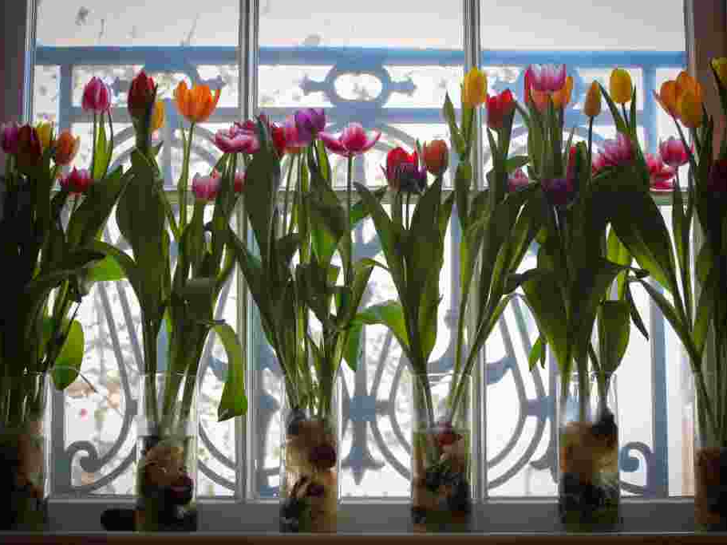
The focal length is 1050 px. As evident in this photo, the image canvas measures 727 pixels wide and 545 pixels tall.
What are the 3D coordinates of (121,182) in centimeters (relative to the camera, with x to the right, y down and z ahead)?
(-35, -13, 150)

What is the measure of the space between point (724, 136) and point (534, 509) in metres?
0.62

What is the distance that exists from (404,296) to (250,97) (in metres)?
0.45

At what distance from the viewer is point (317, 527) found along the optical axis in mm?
1388

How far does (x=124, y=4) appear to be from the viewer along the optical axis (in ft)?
5.74

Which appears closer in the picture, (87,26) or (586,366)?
(586,366)

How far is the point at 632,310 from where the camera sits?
147 centimetres

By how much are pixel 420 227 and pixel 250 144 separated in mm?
258

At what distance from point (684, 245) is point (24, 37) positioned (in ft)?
3.56

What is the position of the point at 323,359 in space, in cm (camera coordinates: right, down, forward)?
(-6, 12, 145)

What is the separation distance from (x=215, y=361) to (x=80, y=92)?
0.50 meters

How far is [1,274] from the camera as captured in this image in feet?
4.79

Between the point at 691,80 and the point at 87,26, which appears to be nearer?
the point at 691,80

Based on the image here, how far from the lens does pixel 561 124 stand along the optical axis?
149 cm

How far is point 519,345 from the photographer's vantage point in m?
1.63

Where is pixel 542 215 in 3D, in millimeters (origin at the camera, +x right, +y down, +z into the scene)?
(247, -79, 1441)

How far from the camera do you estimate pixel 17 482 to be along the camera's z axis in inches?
56.3

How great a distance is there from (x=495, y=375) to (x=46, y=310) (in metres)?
0.68

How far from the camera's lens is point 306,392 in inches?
56.8

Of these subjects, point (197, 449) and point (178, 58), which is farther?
point (178, 58)

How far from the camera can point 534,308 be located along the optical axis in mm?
1457
